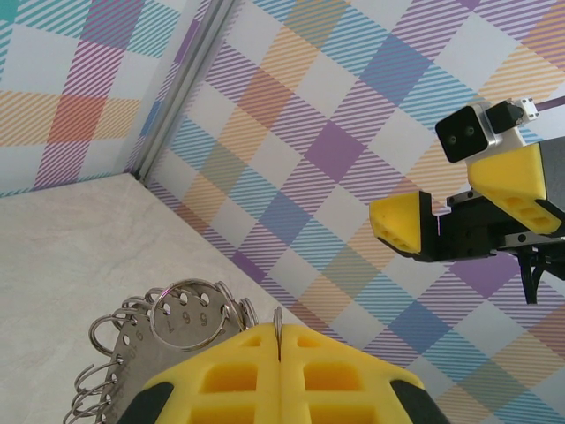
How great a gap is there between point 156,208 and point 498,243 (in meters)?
0.62

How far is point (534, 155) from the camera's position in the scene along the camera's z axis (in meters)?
0.20

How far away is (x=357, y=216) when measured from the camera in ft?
2.25

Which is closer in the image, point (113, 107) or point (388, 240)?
point (388, 240)

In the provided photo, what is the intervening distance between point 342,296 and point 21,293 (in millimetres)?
560

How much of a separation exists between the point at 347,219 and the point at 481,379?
0.41 metres

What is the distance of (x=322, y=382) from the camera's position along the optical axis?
2.87 inches

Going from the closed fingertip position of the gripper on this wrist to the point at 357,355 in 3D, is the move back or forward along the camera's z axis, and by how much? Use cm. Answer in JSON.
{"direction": "back", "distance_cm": 2.0}

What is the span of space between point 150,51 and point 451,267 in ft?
2.21

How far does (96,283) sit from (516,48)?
73.1 centimetres

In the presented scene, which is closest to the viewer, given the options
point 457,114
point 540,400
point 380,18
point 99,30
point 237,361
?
point 237,361

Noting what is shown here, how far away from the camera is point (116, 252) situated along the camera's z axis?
56.4 cm

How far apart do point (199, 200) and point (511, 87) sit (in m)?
0.64

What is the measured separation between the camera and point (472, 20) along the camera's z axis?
546 mm

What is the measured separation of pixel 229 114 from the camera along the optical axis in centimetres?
72.6

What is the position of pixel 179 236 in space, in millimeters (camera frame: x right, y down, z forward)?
(-195, 46, 690)

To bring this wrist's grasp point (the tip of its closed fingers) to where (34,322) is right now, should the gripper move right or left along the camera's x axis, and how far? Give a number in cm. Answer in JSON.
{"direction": "left", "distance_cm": 28.9}

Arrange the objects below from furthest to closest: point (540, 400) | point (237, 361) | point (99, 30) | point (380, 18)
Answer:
point (540, 400) → point (380, 18) → point (99, 30) → point (237, 361)

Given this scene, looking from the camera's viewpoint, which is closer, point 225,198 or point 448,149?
point 448,149

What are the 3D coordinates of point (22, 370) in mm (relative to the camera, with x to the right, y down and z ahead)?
(-270, 166, 363)

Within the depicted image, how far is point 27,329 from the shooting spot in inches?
15.65

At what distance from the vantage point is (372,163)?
2.146ft

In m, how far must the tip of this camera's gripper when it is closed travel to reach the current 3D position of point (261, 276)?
0.71

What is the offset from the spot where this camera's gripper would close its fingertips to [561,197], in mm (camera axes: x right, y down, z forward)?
(158, -44, 99)

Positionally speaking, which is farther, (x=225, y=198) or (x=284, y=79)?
(x=225, y=198)

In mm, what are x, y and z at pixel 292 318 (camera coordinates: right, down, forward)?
(33, 228, 750)

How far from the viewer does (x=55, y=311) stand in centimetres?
43.1
